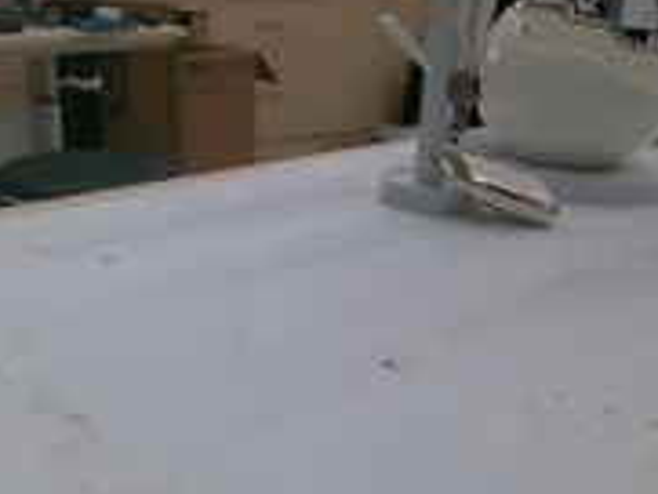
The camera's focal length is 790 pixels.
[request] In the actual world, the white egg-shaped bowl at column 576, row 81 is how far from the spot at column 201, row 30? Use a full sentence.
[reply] Taking depth into account, the white egg-shaped bowl at column 576, row 81 and the spot at column 201, row 30 are 220.0 centimetres apart.
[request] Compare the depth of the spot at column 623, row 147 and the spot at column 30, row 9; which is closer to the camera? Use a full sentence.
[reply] When the spot at column 623, row 147 and the spot at column 30, row 9 are compared by distance to the camera, the closer is the spot at column 623, row 147.
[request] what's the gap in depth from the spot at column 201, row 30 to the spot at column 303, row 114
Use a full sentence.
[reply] Compared with the spot at column 201, row 30, the spot at column 303, row 114 is farther from the lens by 50.6 centimetres.
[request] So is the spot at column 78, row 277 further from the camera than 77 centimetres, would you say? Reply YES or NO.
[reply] NO
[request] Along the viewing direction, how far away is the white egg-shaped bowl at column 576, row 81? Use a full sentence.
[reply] Along the camera's viewing axis, the white egg-shaped bowl at column 576, row 81 is 51.9 centimetres out.
